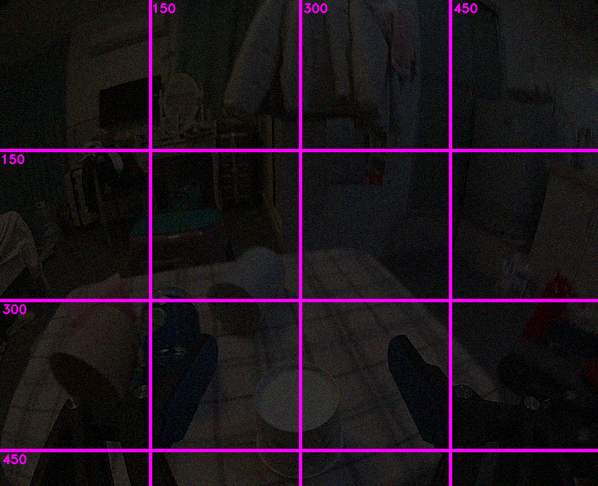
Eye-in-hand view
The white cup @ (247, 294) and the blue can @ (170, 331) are 0.094 metres apart.
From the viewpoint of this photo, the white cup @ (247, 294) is 0.278 metres away.
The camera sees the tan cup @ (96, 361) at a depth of 0.160 metres.
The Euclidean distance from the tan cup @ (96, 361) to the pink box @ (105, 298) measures 0.140 metres.
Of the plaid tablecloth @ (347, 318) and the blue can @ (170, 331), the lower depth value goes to the blue can.
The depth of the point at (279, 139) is 1.650 metres.
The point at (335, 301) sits 0.361 metres from the camera.
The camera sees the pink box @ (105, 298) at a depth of 0.272 metres.
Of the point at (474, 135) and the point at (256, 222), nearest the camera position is the point at (474, 135).
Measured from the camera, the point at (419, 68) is 1.147 metres away.
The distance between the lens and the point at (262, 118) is 2.136 metres.
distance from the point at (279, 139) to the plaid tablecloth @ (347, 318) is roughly 1.546 metres
